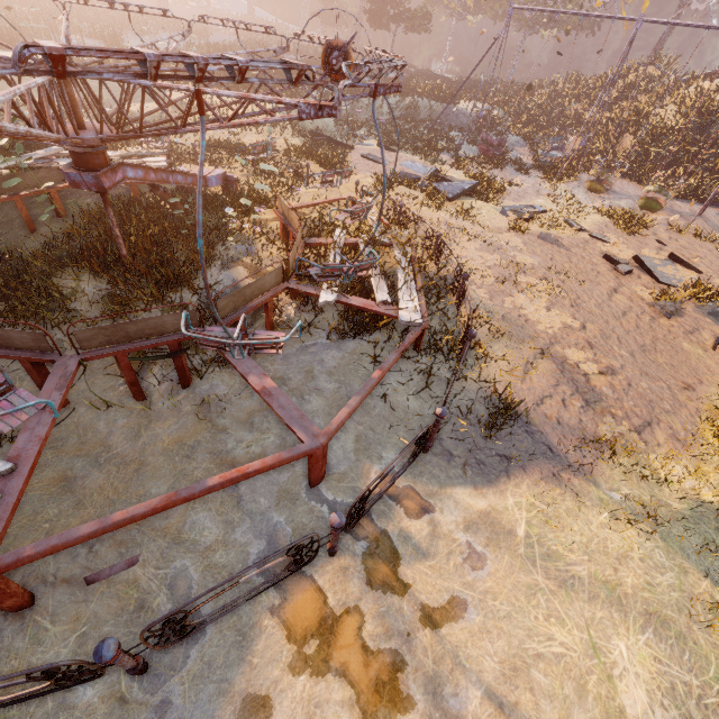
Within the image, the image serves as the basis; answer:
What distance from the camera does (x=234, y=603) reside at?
12.4 feet

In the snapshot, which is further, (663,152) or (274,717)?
(663,152)

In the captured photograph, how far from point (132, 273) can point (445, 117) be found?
2648 cm

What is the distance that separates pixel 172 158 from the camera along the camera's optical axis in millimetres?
12992

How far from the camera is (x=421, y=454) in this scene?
17.6 feet

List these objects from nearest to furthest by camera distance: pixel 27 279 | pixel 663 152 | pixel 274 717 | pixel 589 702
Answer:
pixel 274 717, pixel 589 702, pixel 27 279, pixel 663 152

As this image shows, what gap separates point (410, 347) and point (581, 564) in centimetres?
401

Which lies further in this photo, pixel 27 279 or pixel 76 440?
pixel 27 279

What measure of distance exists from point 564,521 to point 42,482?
22.6 feet

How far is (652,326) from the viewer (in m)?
8.98

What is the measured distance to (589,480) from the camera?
5.08 m

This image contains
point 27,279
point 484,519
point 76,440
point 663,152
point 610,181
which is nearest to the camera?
point 484,519

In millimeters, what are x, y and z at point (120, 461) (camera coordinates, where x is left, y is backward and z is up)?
(3390, -5105, -1444)

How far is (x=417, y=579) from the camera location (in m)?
4.15

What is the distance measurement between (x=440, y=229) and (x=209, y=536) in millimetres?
10008

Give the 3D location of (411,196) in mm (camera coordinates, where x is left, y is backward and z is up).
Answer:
(-1877, -12914, 5872)

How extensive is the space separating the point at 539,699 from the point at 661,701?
1212 mm

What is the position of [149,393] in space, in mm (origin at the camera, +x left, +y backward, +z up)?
(3495, -5996, -572)

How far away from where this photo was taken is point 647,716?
133 inches

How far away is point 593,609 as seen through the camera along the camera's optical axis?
3.99 meters

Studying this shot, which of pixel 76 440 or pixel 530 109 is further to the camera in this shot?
pixel 530 109

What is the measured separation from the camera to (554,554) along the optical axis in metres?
4.40

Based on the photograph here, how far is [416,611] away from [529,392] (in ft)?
13.0
